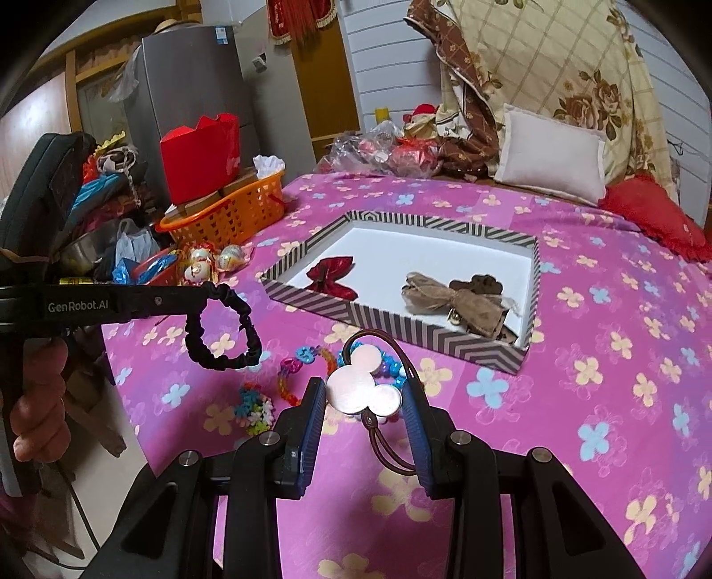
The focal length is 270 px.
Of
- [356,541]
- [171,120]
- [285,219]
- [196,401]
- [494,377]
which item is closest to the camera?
[356,541]

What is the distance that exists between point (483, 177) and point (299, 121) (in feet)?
3.588

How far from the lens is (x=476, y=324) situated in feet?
0.773

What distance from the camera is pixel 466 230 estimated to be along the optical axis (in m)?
0.381

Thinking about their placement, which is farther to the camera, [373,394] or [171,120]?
[171,120]

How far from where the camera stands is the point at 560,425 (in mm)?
171

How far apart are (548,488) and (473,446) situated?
0.027 m

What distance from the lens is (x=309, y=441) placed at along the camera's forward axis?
82 mm

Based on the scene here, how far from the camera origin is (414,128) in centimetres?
89.4

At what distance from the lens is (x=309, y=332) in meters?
0.308

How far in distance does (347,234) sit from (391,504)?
42.4 centimetres

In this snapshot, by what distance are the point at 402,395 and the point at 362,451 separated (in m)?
0.105

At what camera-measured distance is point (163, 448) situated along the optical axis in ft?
0.685

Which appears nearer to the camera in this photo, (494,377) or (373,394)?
(373,394)

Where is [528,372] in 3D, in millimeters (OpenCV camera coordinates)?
(159, 52, 218)

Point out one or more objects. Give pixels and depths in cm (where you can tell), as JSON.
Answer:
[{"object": "small flower-shaped clip", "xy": [256, 408], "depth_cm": 23.1}, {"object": "brown elastic cord", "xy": [388, 452]}, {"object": "pink flowered bedspread", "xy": [579, 401], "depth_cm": 17.9}]

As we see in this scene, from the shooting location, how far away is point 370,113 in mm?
1062

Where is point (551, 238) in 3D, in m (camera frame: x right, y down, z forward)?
(0.345, -0.140, 0.389)
